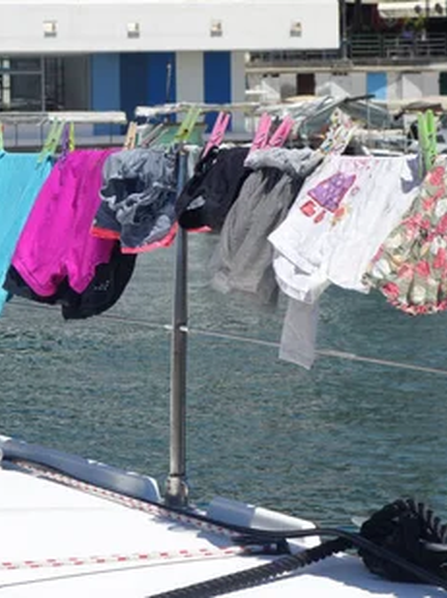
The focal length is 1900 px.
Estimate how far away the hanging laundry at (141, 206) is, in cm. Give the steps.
Opposite edges: (137, 147), (137, 253)
Physical size ~ 33.3 cm
Apparent size = 253 - 147 = 106 px
Distance = focal length * physical size / apparent size = 1900 * 33.3 / 106 = 596.9 cm
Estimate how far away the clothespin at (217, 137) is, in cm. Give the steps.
Opposite edges: (224, 110), (205, 156)
Physical size ~ 15.1 cm
Apparent size = sqrt((224 - 205)**2 + (156 - 110)**2) = 50 px
Distance = focal length * physical size / apparent size = 1900 * 15.1 / 50 = 573.8 cm
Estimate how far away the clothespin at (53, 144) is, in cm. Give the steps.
Opposite edges: (58, 121), (43, 161)
Physical size ~ 14.9 cm
Apparent size = sqrt((58 - 43)**2 + (161 - 121)**2) = 43 px
Distance = focal length * physical size / apparent size = 1900 * 14.9 / 43 = 658.4 cm
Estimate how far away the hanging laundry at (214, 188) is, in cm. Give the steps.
Opposite edges: (235, 147), (190, 230)
Physical size ~ 28.8 cm
Apparent size = sqrt((235 - 190)**2 + (230 - 147)**2) = 94 px
Distance = focal length * physical size / apparent size = 1900 * 28.8 / 94 = 582.1 cm
